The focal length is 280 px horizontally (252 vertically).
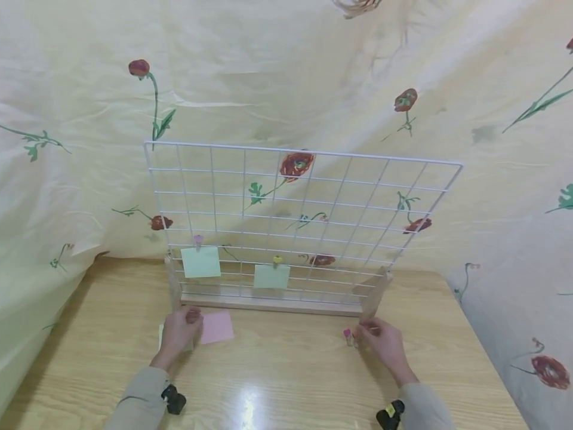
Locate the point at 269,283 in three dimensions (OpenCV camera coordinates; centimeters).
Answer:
(-3.9, 17.2, 63.7)

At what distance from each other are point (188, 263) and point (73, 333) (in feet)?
1.128

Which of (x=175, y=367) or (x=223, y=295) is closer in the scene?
(x=175, y=367)

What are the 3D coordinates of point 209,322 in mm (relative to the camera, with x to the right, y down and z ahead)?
(-185, 287, 662)

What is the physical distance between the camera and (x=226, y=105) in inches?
16.55

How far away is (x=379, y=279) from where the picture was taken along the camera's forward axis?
63.4cm

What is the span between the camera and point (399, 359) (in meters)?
0.548

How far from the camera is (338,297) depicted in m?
0.723

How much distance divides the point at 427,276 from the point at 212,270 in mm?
604

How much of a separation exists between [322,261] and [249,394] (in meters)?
0.385

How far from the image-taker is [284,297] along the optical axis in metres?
0.713

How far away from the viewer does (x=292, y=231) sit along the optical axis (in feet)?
2.205

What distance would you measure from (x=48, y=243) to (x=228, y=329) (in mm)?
435

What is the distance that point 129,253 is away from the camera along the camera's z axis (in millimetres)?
754

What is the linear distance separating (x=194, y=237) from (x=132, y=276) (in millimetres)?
319

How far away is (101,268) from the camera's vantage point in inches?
28.72

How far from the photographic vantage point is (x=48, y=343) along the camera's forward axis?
1.879 ft

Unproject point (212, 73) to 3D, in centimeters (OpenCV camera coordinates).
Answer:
(-10.1, -21.6, 37.9)

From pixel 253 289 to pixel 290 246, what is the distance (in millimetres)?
159
